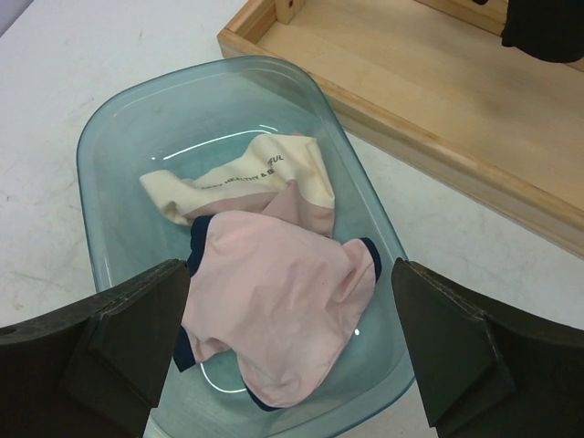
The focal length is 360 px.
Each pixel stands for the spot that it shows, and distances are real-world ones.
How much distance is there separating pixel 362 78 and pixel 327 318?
30.1 centimetres

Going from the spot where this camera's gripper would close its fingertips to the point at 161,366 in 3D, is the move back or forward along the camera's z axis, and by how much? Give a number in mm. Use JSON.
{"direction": "back", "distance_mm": 32}

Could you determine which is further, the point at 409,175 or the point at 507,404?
the point at 409,175

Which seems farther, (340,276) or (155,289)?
(340,276)

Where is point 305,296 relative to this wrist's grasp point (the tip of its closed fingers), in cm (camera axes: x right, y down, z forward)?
(1.6, 4.9, 16.3)

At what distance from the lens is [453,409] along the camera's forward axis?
0.303 ft

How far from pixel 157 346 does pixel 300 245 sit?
206 mm

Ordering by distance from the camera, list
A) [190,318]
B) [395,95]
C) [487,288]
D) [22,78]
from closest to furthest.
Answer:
[190,318], [487,288], [395,95], [22,78]

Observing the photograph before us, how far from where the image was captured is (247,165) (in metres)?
0.411

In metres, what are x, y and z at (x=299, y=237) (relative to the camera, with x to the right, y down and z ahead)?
(0.008, 0.018, 0.319)

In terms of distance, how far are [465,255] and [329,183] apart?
16.2 centimetres

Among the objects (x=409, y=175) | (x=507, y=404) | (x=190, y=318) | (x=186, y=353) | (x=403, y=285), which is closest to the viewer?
(x=507, y=404)

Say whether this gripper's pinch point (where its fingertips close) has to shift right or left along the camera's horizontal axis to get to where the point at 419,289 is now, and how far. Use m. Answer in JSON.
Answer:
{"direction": "right", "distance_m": 0.045}

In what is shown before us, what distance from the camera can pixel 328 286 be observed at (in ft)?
1.015

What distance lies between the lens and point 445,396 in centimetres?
9.7

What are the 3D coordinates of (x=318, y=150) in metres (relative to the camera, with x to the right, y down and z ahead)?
(0.029, -0.070, 0.370)

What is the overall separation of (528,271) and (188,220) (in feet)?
1.160

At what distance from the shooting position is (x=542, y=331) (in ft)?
0.237

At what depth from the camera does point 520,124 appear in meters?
0.415

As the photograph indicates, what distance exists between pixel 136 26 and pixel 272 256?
0.419 m

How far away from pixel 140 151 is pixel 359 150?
24.9 centimetres

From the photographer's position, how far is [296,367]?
1.040 feet

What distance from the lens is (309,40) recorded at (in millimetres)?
472

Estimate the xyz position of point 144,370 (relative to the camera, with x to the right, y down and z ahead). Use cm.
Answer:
(-4.2, 4.4, 10.3)

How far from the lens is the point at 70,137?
1.487 ft

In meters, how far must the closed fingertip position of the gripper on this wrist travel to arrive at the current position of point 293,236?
0.169

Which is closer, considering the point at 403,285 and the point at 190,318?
the point at 403,285
